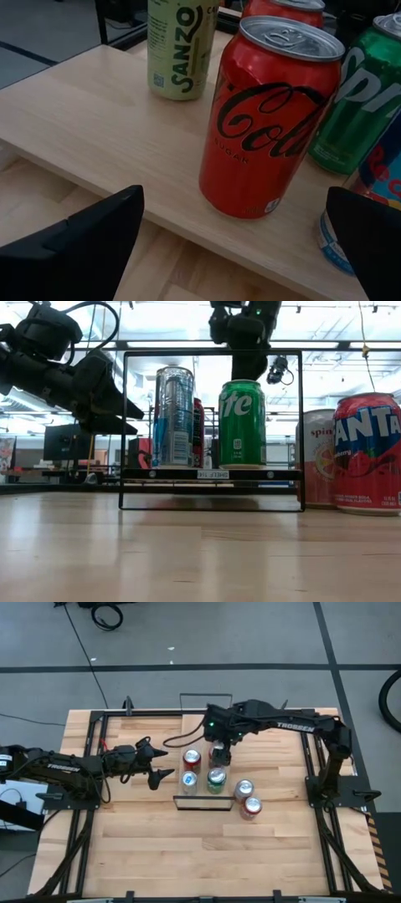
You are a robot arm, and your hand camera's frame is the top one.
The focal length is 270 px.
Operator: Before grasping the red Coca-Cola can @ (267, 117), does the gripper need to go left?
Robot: no
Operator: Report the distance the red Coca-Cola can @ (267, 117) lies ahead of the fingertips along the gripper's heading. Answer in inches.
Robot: 1.4 inches
